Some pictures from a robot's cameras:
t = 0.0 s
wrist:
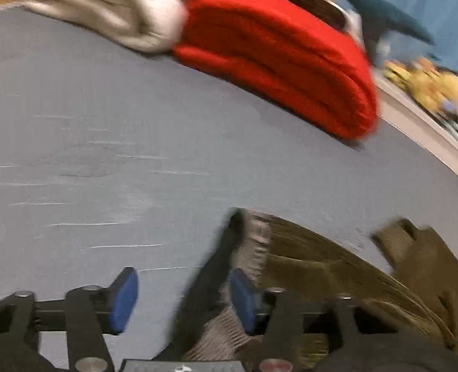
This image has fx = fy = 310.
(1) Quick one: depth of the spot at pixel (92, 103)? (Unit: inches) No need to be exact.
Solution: 19 inches.
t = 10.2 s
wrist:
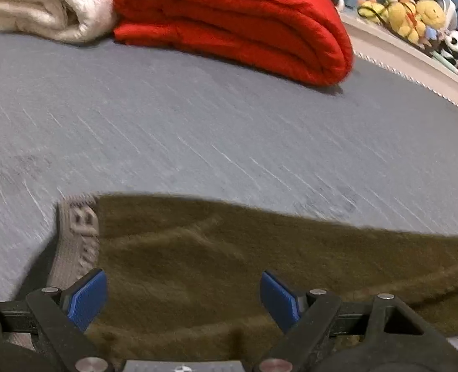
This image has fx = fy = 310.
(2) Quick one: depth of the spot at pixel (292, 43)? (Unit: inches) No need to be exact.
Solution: 26 inches.
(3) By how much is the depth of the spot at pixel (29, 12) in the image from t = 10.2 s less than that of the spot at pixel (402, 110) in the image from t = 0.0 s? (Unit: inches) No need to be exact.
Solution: 25 inches.
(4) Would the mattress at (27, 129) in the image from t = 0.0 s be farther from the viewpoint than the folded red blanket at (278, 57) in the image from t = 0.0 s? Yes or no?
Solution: No.
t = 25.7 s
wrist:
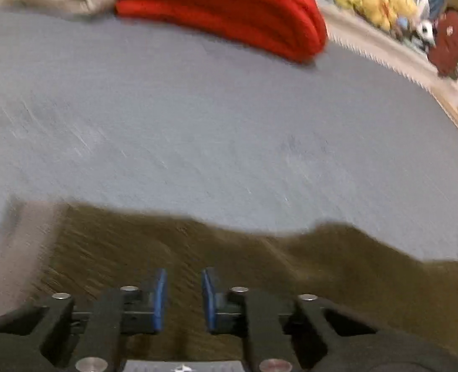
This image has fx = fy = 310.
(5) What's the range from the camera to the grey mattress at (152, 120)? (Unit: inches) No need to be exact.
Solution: 17 inches.
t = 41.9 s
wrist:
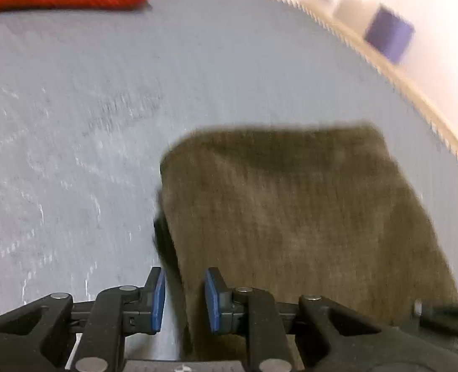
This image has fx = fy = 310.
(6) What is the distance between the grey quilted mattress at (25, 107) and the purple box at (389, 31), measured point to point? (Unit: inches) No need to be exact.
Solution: 55 inches.
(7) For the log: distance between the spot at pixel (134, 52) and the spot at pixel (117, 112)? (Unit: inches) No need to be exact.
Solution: 8 inches.
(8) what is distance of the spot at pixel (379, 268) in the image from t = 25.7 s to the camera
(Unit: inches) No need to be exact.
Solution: 11 inches.
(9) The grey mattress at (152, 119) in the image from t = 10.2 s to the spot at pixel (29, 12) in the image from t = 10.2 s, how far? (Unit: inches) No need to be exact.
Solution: 22 inches.
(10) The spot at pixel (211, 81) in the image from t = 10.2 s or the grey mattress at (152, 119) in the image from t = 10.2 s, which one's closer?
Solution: The grey mattress at (152, 119) in the image from t = 10.2 s.
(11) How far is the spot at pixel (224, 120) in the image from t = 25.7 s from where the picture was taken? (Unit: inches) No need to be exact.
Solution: 20 inches.
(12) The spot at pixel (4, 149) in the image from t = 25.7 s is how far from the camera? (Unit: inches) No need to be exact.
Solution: 12 inches.
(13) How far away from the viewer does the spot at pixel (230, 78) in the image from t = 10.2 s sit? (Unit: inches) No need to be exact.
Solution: 26 inches.
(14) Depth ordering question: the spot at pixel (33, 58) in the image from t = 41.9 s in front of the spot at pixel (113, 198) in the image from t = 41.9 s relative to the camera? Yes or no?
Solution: No.
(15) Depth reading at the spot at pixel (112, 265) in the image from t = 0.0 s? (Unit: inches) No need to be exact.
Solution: 12 inches.
